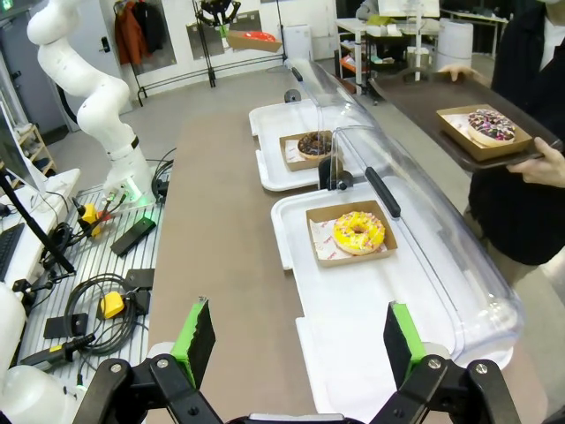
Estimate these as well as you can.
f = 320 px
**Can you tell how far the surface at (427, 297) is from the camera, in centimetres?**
Its depth is about 47.4 centimetres.

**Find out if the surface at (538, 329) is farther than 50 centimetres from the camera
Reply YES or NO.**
YES.

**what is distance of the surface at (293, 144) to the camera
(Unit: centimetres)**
It's 83.9 centimetres away.

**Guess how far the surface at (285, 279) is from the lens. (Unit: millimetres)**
About 553 millimetres from the camera.

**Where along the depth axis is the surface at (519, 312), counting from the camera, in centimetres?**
Depth: 28.8 centimetres.

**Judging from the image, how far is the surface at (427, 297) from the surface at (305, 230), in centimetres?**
About 26.0 centimetres.

